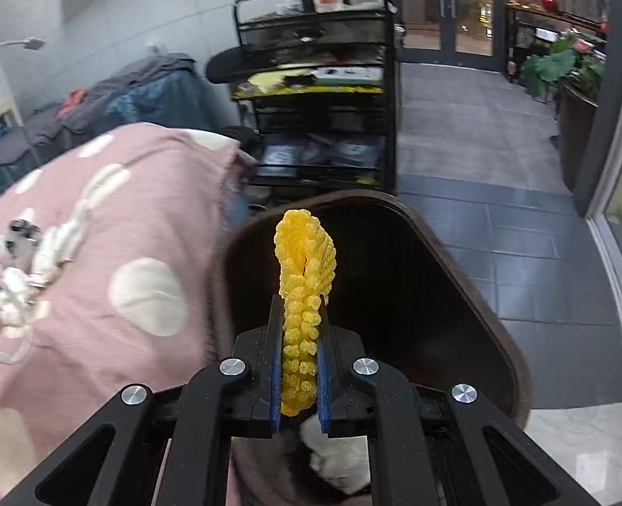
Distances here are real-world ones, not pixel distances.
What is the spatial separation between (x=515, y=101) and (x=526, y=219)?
209.6cm

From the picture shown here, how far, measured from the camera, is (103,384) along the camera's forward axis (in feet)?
0.483

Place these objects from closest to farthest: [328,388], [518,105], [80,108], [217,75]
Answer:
[328,388]
[80,108]
[217,75]
[518,105]

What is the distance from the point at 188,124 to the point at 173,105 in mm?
106

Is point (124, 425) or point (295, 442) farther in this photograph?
point (295, 442)

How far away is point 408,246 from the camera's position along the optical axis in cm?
32.4

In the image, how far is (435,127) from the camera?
2084 mm

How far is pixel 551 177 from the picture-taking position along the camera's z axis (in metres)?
1.530

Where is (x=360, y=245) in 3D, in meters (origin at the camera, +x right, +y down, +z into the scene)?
(0.058, -0.009, 0.376)

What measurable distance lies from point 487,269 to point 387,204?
909 mm

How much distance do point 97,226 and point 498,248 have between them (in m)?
1.259

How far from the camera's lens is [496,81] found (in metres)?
2.830

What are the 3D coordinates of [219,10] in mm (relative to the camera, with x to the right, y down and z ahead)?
(-360, -956, 964)

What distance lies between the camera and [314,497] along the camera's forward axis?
12.37 inches

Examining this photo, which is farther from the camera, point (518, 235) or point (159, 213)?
point (518, 235)

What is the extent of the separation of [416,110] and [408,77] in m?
0.987

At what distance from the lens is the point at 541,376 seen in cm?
71.8

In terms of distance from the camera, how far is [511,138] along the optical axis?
6.230 feet

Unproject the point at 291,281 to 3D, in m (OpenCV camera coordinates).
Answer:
(-0.006, 0.009, 0.104)

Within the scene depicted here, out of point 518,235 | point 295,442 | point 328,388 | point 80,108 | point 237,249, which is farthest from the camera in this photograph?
point 518,235

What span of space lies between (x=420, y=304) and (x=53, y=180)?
0.566m

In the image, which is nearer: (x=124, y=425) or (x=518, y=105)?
(x=124, y=425)

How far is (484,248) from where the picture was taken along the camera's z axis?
1108 millimetres
